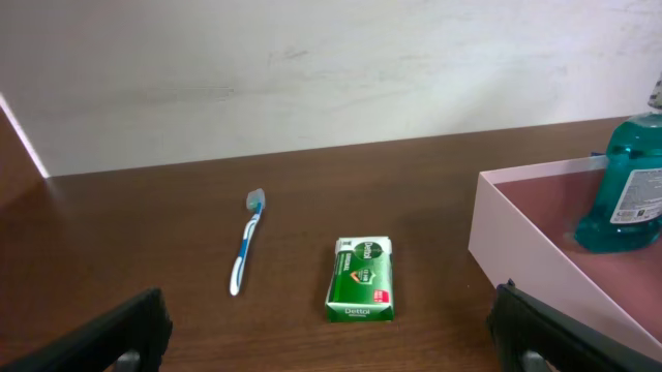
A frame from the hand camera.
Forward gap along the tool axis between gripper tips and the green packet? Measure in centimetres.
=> Approximately 14.1 centimeters.
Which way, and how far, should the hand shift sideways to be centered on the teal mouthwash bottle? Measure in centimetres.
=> It's 26.2 centimeters to the right.
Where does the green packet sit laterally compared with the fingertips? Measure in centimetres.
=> About 2.3 centimeters to the right, I think.
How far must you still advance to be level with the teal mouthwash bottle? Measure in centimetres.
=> Approx. 18.6 centimeters.
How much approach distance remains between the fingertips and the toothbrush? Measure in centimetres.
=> About 34.0 centimeters, forward only.
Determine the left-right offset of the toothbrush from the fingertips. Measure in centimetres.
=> Roughly 10.6 centimeters to the left.
